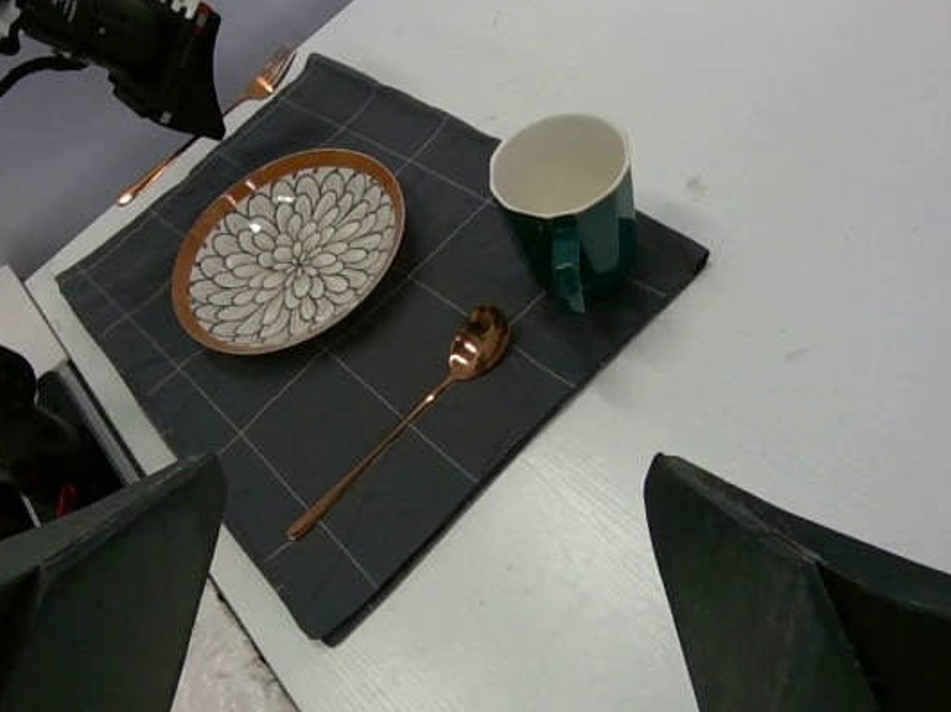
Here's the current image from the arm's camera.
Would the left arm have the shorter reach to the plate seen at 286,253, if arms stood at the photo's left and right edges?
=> yes
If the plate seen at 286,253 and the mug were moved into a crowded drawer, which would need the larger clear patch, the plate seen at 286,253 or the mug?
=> the plate
